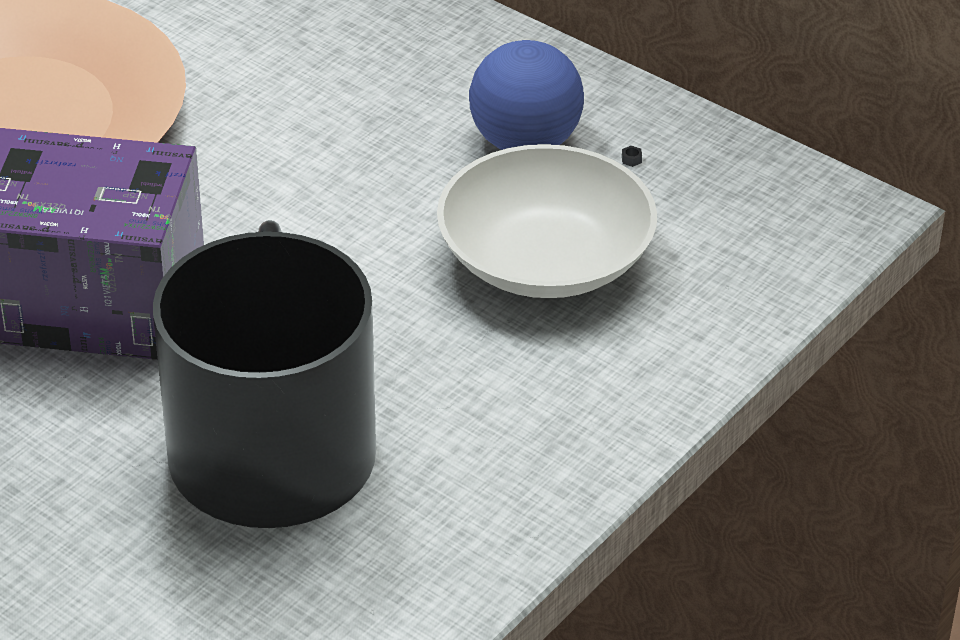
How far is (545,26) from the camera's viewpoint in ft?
4.591

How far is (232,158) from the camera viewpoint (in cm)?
131.5

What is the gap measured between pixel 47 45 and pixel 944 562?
1.927 feet

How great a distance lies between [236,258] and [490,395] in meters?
0.135

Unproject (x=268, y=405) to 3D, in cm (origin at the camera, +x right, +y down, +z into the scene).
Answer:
(-8.6, 3.5, 108.1)

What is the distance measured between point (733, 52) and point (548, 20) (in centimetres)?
12.8

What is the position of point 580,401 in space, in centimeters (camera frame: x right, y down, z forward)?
(4.5, 3.7, 118.9)

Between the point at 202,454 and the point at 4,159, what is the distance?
18.7cm

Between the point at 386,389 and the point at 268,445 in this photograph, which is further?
the point at 386,389

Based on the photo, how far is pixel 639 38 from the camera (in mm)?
1455

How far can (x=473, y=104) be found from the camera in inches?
51.04

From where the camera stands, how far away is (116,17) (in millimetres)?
1372

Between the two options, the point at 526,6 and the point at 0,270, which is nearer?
the point at 0,270

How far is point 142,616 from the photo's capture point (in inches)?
43.00

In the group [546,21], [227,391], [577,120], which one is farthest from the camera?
[546,21]

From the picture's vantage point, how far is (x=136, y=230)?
3.827 feet

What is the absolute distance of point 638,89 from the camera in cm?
136.0

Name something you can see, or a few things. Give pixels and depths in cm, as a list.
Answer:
- ball [526, 95]: 127.9 cm
- nut [629, 153]: 131.8 cm
